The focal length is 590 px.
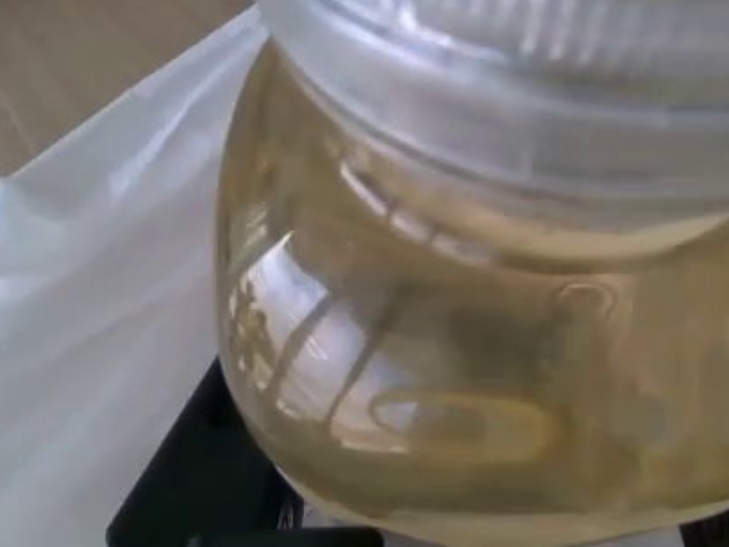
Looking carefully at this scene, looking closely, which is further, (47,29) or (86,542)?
(47,29)

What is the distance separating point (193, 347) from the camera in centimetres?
21.7

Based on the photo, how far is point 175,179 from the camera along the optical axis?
0.631 feet

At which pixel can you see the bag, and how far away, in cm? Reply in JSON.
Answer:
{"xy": [43, 317], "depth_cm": 19.9}

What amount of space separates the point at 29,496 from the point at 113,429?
0.031 metres

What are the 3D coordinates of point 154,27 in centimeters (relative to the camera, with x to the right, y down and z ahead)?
(-13.3, -15.7, 38.4)

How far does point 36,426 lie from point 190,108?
0.394 feet

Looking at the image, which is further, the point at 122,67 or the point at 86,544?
the point at 122,67

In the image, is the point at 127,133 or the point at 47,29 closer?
the point at 127,133

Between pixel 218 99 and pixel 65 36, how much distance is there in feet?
0.912

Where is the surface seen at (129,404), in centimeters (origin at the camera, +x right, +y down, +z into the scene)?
(-8.3, 4.7, 21.6)

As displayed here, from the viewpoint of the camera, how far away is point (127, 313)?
213 mm

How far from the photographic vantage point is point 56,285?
19.6cm

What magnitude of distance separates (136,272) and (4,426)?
64 mm

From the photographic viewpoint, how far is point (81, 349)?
0.708 feet

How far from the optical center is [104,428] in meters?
0.213

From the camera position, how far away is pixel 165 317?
21.5 centimetres

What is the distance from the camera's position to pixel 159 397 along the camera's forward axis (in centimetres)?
21.7

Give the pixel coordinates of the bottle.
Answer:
[544, 370]
